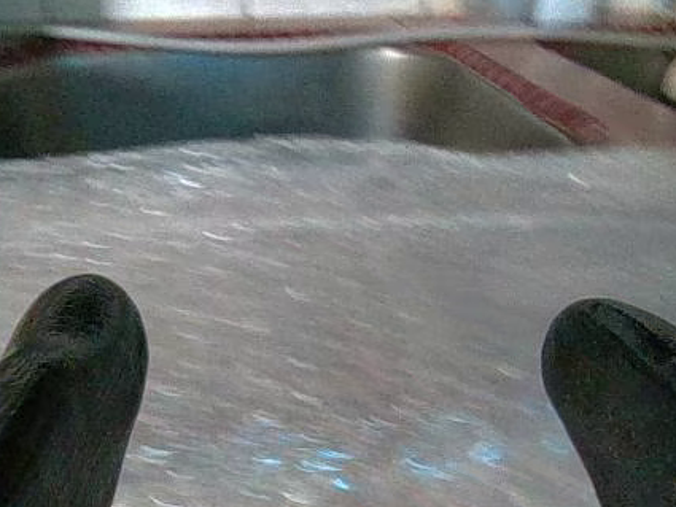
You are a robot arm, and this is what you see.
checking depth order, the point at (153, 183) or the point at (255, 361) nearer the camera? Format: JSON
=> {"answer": "point at (255, 361)"}
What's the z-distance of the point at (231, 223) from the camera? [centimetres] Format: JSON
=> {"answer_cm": 23.6}
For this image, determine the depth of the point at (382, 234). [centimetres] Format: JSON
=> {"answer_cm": 23.6}
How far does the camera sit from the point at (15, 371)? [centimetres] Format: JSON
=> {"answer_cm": 7.0}
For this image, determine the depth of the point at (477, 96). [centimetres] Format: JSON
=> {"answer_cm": 54.2}
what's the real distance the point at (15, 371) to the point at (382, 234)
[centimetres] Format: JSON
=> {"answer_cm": 17.5}
